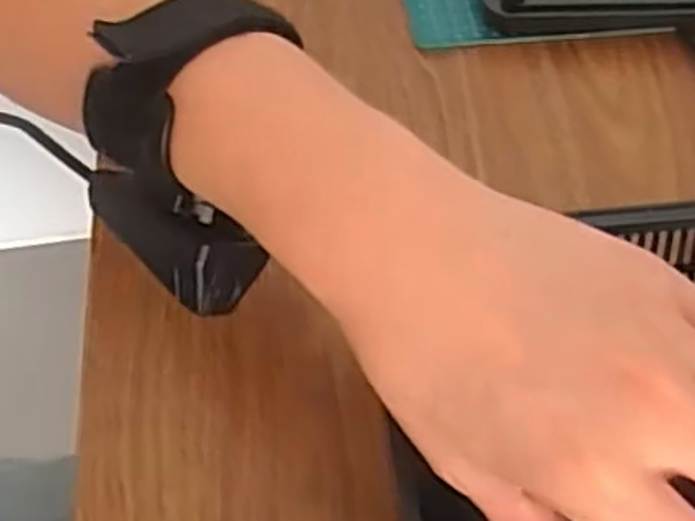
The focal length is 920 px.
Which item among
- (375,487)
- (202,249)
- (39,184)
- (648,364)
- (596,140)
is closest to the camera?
(648,364)

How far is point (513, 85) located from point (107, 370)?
23.4 cm

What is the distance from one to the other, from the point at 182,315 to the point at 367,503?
11.3 cm

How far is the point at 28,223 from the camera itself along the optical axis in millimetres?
1234

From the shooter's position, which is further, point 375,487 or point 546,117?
point 546,117

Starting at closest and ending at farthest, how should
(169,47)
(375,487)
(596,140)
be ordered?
(169,47) → (375,487) → (596,140)

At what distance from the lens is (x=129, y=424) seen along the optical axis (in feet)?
1.217

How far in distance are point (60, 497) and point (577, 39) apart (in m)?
0.357

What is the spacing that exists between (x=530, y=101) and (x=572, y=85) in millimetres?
25

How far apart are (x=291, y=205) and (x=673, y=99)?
265mm

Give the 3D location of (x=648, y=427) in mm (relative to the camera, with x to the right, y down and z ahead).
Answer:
(79, 44, 238)

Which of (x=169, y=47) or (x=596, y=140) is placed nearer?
(x=169, y=47)

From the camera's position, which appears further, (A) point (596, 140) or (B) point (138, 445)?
(A) point (596, 140)

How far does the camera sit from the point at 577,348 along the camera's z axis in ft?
0.784

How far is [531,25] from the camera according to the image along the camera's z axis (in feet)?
1.521

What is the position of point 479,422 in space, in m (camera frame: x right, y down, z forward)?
(0.036, 0.044, 0.252)

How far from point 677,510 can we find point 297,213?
13.1cm

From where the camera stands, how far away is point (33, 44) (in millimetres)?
340

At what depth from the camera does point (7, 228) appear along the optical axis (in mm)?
1235

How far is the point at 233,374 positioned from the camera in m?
0.387

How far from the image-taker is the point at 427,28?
47.3cm

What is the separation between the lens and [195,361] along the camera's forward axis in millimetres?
391

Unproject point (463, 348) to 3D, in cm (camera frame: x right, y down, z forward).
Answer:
(3.1, 2.3, 24.6)
